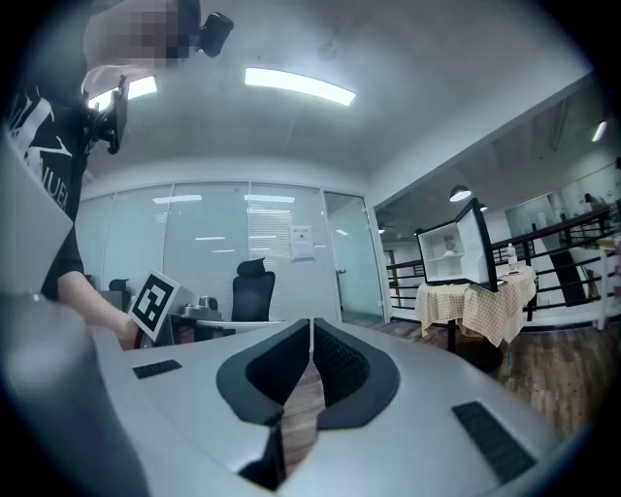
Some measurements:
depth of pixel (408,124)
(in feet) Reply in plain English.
The distance from the camera to pixel (408,124) is 5.7 ft.
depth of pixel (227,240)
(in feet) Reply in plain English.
The distance from the camera to pixel (227,240) is 5.4 ft.
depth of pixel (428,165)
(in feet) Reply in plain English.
The distance from the camera to pixel (428,165) is 5.2 ft.
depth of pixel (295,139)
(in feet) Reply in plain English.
The distance from the camera to pixel (295,139) is 7.4 ft.
